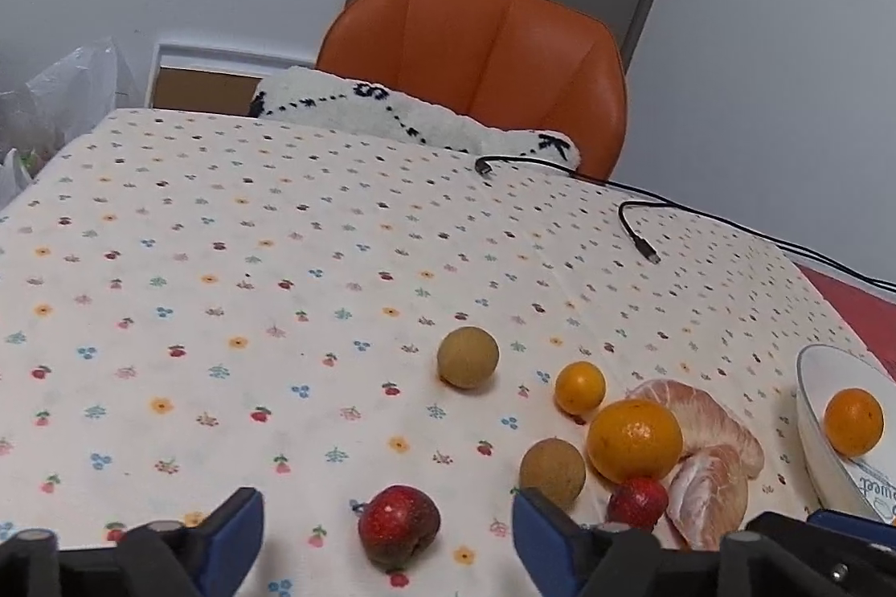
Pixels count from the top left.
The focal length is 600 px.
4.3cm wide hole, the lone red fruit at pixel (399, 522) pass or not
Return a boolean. true
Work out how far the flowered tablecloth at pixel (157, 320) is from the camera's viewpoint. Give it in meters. 0.244m
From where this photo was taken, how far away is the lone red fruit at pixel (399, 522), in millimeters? 174mm
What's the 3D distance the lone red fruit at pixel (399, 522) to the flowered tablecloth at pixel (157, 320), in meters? 0.141m
